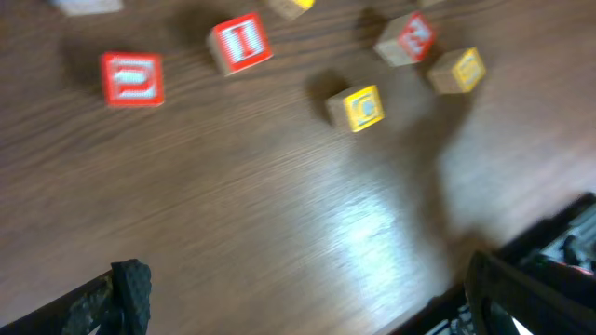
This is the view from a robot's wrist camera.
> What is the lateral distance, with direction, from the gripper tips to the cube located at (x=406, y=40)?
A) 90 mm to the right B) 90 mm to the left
A
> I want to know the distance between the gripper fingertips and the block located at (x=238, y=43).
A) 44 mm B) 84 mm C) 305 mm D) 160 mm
D
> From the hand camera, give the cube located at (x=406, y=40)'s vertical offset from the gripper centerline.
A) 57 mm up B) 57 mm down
A
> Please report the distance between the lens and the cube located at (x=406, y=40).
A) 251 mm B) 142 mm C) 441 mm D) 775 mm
A
